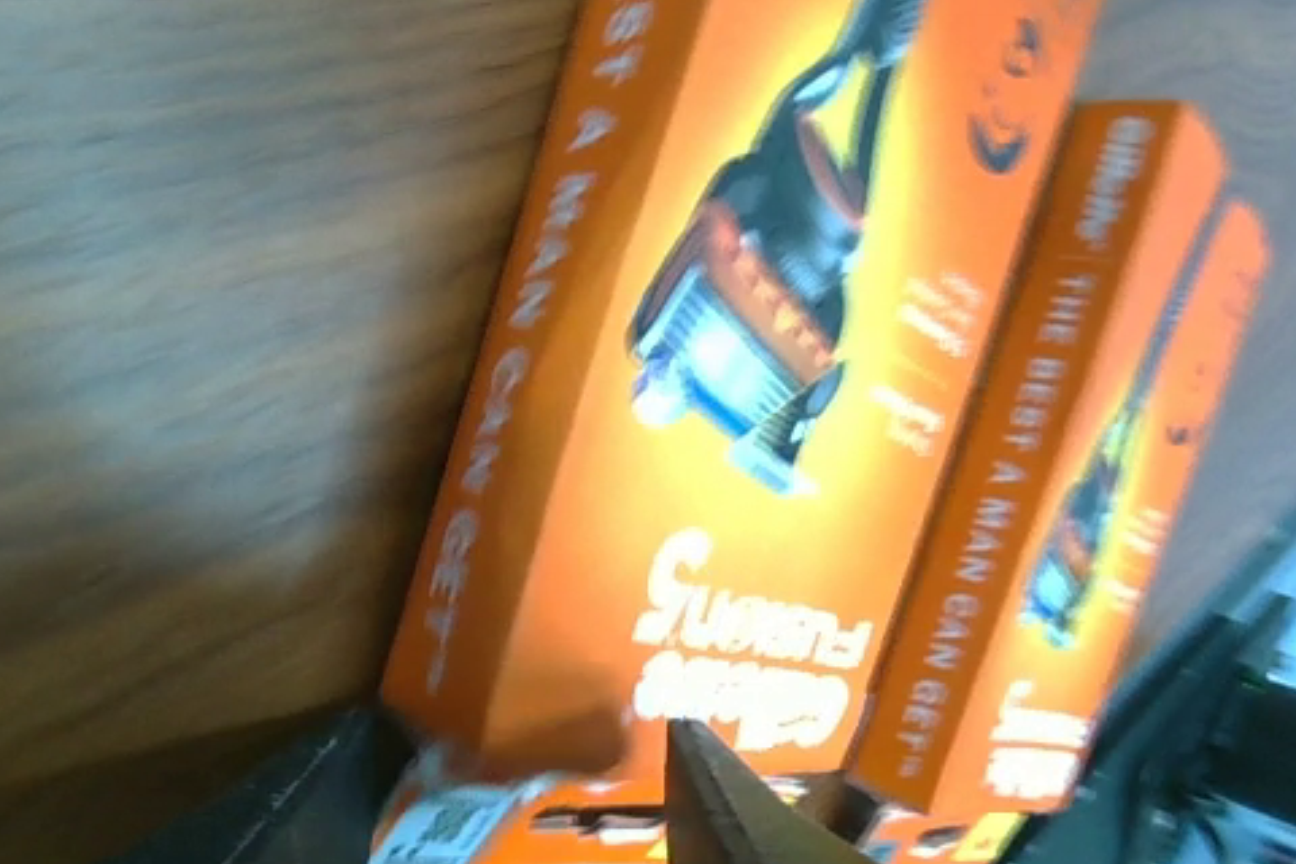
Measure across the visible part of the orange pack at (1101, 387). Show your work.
Actual size ≈ 17.4 cm
Endpoints: (952, 813), (1197, 115)
Apparent size = √((1197 − 952)² + (813 − 115)²) = 740 px
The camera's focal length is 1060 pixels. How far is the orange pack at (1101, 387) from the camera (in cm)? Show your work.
Distance = focal length × actual size ÷ apparent size = 1060 × 17.4 ÷ 740 = 24.9 cm
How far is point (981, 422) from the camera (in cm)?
25.3
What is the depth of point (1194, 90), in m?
0.30
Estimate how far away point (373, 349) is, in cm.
13.6
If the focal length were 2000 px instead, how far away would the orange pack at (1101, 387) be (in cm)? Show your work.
Distance = focal length × actual size ÷ apparent size = 2000 × 17.4 ÷ 740 = 47.0 cm
